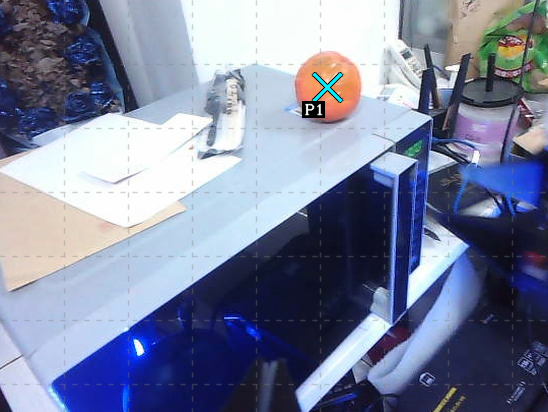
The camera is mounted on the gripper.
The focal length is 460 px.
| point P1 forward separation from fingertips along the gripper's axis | 42 cm |
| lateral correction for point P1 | 2 cm to the right |
